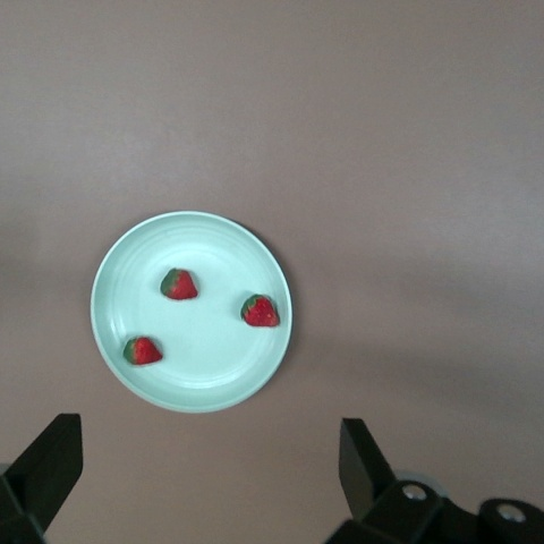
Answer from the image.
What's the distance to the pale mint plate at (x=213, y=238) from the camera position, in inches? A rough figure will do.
about 17 inches
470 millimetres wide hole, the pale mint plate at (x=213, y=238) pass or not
yes
